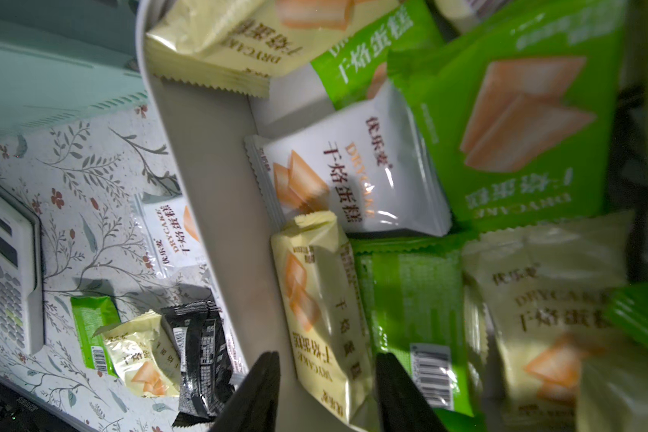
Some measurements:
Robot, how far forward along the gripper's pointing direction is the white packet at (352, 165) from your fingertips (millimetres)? 28 millimetres.
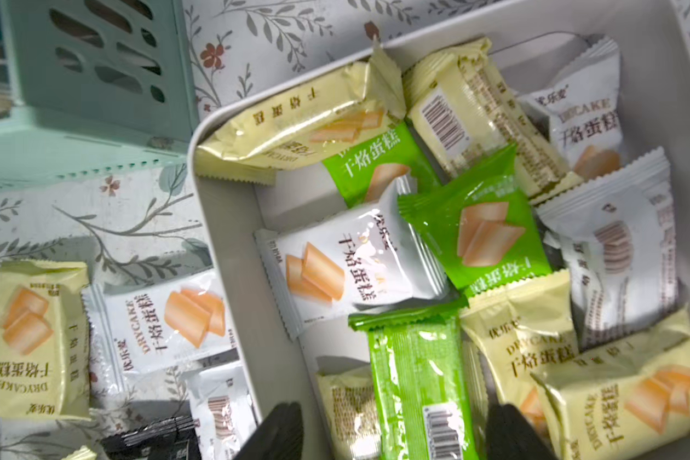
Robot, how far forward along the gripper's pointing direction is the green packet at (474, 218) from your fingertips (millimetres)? 71 millimetres.
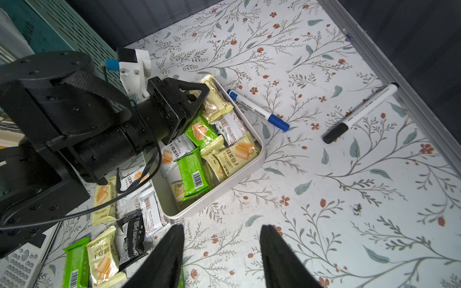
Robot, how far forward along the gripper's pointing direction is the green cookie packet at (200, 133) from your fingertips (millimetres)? 217 millimetres.
